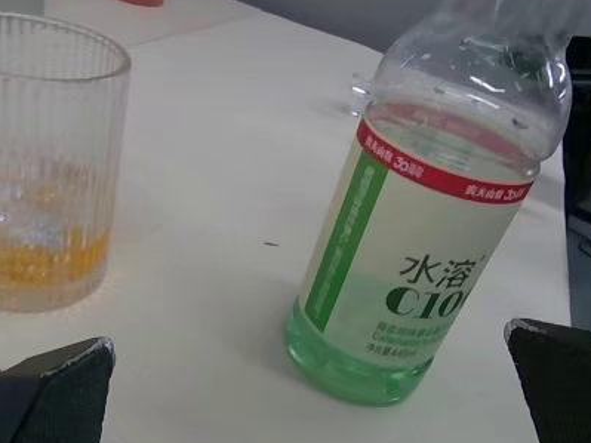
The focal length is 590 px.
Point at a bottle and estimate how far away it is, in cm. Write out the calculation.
Position in the image: (462, 120)
Opposite edges: (358, 126), (531, 187)
Apparent span = sqrt((531 - 358)**2 + (187 - 126)**2) = 183 px
Real span ~ 6.1 cm
Distance from the camera = focal length * real span / apparent span = 590 * 6.1 / 183 = 19.7 cm
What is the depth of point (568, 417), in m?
0.082
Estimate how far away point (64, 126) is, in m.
0.195
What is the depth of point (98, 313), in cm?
24.2
